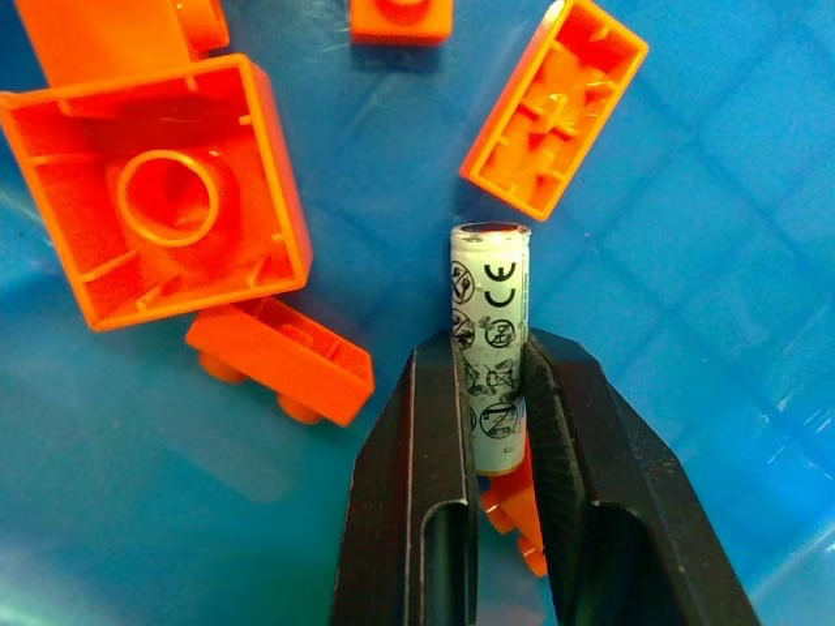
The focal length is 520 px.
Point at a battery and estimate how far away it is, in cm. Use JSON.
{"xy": [489, 343], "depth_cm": 9.2}
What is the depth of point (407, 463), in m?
0.065
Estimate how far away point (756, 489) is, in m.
0.136
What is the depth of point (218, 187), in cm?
7.8
